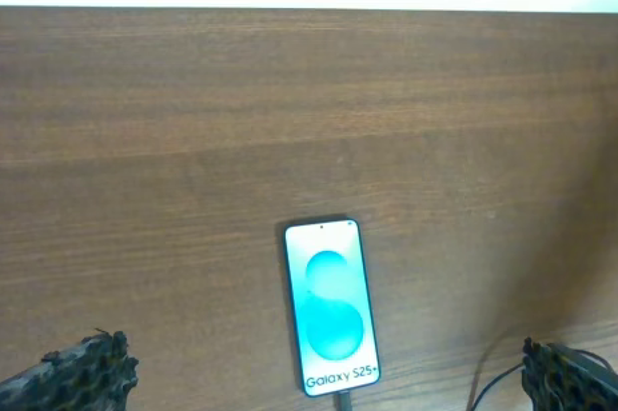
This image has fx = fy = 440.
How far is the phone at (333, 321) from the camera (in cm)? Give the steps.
Actual size ≈ 15.7 cm
Edges: (321, 224), (342, 390)
Apparent size = √((342 − 321)² + (390 − 224)²) = 167 px
Depth = focal length × actual size / apparent size = 440 × 15.7 / 167 = 41.4 cm
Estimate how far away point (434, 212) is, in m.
0.467
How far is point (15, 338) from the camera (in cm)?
34.6
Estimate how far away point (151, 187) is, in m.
0.394
